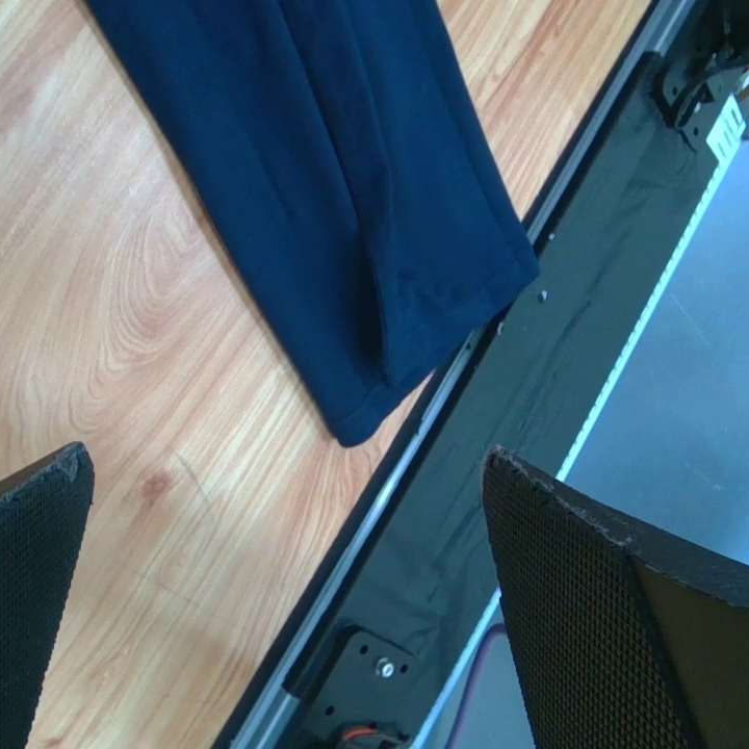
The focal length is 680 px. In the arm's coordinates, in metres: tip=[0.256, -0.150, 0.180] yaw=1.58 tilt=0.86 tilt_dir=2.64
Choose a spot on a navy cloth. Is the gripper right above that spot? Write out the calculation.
Navy cloth: pixel (304, 92)
Spot straight below the gripper: (91, 368)
Offset right in the picture ≈ 0.101 m
Offset up in the picture ≈ 0.129 m
Picture right, in the arm's axes = (cos(yaw), sin(yaw)) = (cos(1.58), sin(1.58)) = (-0.009, 1.000)
Picture up, in the arm's axes = (-sin(yaw), cos(yaw)) = (-1.000, -0.009)
Move = offset right × picture right + offset up × picture up = 0.101 × (-0.009, 1.000) + 0.129 × (-1.000, -0.009) = (-0.130, 0.100) m
New position = tip + move = (0.256, -0.150) + (-0.130, 0.100) = (0.126, -0.050) m
Length of the move = √((-0.130)² + 0.100²) = 0.164 m
Lined up (within 0.02 m)? 0.164 ≥ 0.02, so no
